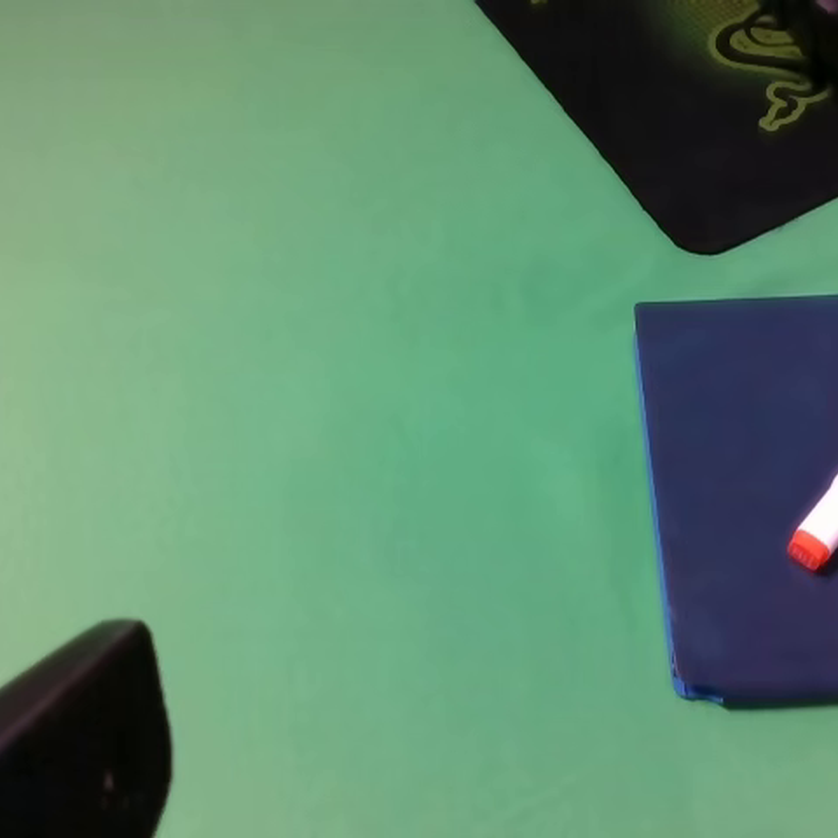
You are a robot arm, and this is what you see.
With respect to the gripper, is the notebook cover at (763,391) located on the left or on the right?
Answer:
right
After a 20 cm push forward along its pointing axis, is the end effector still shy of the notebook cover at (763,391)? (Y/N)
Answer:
Y
